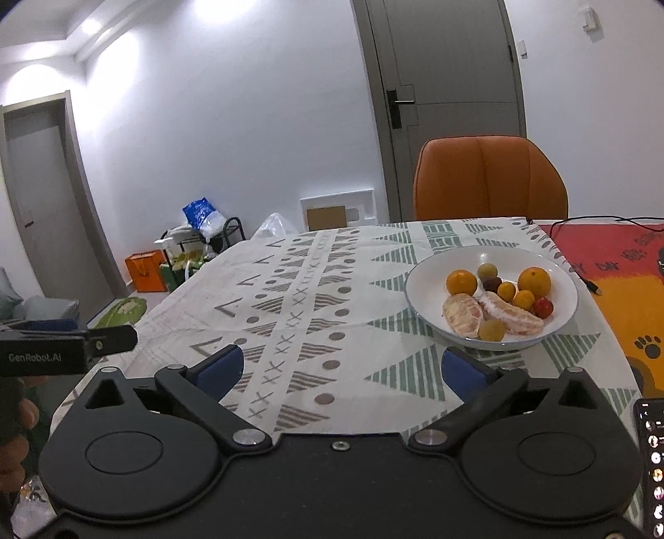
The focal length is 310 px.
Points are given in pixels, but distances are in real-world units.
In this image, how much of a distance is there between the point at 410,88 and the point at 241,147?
109.5 centimetres

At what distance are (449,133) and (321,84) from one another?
0.783m

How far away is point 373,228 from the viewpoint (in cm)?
63.8

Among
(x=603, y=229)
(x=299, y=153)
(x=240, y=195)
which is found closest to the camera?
(x=603, y=229)

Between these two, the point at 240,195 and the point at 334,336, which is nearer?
the point at 334,336

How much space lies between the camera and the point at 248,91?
5.278 ft

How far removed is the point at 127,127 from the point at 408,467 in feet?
8.904

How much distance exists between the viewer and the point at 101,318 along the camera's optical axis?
82.97 inches

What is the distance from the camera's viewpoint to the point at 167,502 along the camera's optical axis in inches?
1.33

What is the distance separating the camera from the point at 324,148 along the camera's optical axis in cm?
173.0

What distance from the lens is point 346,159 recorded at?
5.713ft

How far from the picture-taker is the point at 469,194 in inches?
31.70

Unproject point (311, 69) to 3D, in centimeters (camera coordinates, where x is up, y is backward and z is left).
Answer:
(117.8, -150.7, 16.9)

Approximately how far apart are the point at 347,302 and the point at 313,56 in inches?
66.04

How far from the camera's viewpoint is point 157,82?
1612mm

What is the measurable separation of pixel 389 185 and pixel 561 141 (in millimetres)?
1011

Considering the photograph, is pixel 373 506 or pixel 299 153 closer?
pixel 373 506

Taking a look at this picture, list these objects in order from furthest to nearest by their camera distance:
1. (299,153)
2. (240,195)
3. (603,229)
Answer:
(240,195) > (299,153) > (603,229)

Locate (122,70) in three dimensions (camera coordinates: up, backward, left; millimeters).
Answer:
(1600, -1566, 1721)

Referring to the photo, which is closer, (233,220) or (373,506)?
(373,506)

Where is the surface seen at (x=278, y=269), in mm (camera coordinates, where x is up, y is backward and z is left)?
(7, -541, 110)

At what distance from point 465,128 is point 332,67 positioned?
0.831 meters

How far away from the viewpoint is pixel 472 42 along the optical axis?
1.265 meters
